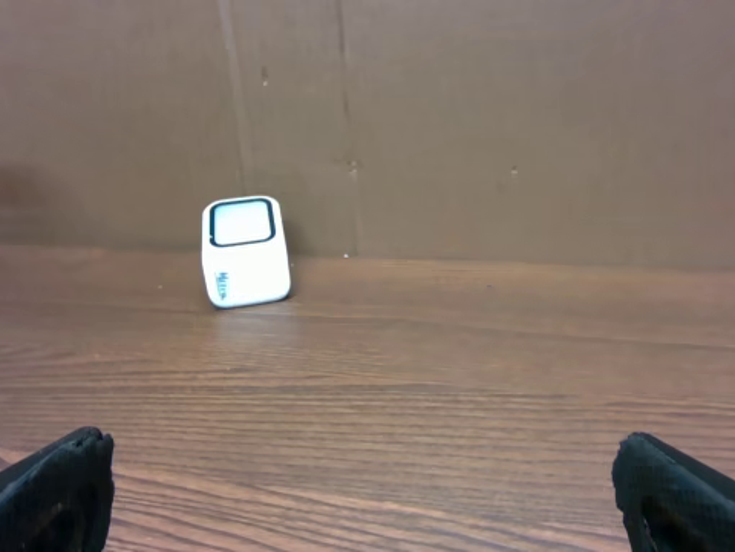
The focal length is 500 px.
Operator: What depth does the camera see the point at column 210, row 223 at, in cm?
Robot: 57 cm
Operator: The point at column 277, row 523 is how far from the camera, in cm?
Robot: 30 cm
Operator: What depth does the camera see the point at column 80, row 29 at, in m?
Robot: 0.63 m
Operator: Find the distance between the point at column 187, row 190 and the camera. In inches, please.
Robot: 27 in
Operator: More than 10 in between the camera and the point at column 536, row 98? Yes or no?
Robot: yes
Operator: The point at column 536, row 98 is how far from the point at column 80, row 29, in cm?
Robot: 57 cm
